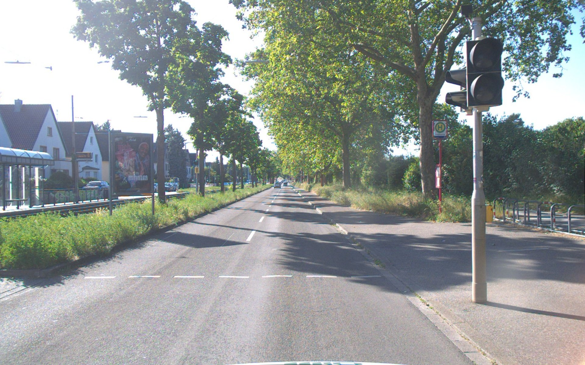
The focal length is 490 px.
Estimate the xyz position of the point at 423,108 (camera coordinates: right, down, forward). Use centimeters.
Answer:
(490, -262, 1911)

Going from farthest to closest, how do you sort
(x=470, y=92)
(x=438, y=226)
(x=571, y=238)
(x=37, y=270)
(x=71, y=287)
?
1. (x=438, y=226)
2. (x=571, y=238)
3. (x=37, y=270)
4. (x=71, y=287)
5. (x=470, y=92)

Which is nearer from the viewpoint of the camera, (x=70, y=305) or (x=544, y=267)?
(x=70, y=305)

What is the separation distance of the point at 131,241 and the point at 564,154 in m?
16.1

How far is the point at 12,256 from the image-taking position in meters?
7.93

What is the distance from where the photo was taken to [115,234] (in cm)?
1130

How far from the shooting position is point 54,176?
5692cm

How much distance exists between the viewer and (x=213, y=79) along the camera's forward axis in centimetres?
2922

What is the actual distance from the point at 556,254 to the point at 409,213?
9.89 metres

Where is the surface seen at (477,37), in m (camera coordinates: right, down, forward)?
(2.21, -1.67, 6.03)

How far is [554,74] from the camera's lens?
54.9ft

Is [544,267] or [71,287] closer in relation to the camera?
[71,287]

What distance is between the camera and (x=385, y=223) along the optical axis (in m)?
16.3

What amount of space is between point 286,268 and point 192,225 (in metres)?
9.30

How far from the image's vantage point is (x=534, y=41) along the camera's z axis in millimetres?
4935

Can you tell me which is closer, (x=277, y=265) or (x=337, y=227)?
(x=277, y=265)

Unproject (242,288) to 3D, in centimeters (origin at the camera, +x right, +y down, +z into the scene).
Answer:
(-79, 150, 707)

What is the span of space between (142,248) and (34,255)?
343cm

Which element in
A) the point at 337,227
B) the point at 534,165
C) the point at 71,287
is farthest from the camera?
the point at 534,165

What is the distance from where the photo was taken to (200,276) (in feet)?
26.1

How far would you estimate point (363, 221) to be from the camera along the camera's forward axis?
17429 millimetres

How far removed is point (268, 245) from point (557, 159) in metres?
14.9

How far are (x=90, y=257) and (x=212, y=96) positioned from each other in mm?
24123
